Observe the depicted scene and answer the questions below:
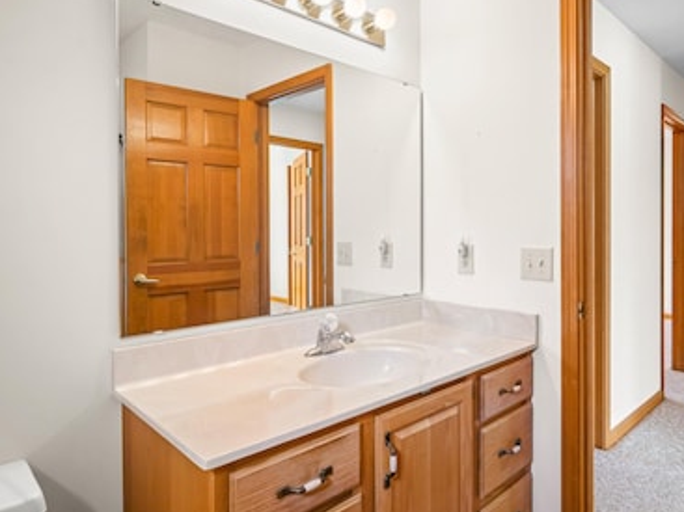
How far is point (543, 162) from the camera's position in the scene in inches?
63.9

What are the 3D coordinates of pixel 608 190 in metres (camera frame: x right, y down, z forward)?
(1.44, -0.35, 2.44)

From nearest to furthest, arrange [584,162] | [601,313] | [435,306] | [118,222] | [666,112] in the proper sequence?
[118,222] → [584,162] → [435,306] → [601,313] → [666,112]

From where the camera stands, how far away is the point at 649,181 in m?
2.91

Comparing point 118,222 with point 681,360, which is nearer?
point 118,222

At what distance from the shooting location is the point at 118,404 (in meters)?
1.34

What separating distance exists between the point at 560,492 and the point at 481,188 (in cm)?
113

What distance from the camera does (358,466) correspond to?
1162 millimetres

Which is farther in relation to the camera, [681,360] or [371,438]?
[681,360]

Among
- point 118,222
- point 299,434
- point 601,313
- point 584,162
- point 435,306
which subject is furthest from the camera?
point 601,313

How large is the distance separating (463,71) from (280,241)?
39.4 inches

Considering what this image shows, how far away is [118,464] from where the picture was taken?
134 cm

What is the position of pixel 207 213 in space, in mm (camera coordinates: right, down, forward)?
(-400, -134, 1503)

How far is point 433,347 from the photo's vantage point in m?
1.67

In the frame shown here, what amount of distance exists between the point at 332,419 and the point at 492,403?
0.68 meters

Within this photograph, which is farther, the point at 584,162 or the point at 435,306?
the point at 435,306

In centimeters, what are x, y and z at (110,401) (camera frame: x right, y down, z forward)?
(-59, 38, 133)

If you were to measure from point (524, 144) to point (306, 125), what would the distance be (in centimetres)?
80

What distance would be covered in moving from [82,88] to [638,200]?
2898mm

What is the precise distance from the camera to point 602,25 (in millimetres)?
2367

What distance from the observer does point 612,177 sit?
2515 mm

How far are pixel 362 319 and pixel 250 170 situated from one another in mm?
708

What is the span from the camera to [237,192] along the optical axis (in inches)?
61.7
